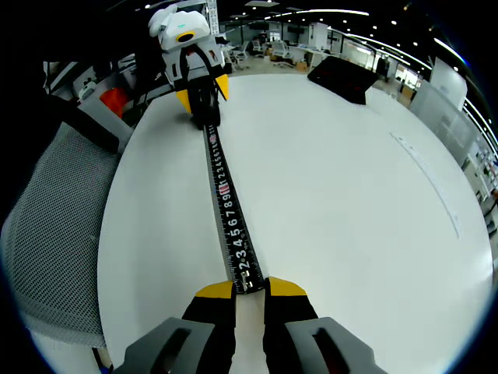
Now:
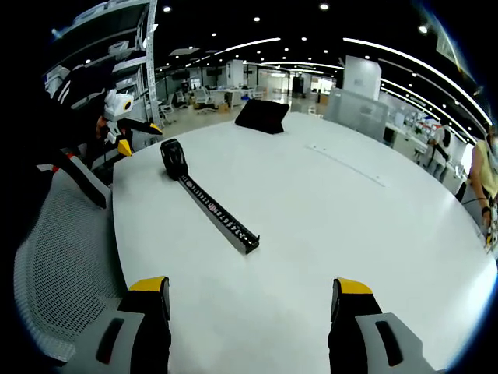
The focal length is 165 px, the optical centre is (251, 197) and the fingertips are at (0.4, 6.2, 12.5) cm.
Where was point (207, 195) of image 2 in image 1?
[225, 165]
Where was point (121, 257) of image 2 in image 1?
[104, 220]
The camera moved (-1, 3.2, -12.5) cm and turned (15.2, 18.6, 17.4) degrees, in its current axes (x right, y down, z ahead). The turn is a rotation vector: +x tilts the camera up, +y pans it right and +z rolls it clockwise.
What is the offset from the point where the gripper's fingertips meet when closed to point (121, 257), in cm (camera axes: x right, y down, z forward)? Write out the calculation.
In image 1: (104, 220)
Lens distortion: too large to triangulate
Depth ≈ 19.3 cm
Right of the camera ≈ -20.9 cm
Down from the camera ≈ 9.6 cm
Offset = (right, down, depth) − fingertips = (-20.9, 9.6, 19.3) − (0.4, 6.2, 12.5) = (-21.3, 3.4, 6.8) cm
Would closing now pinch that exact spot? no
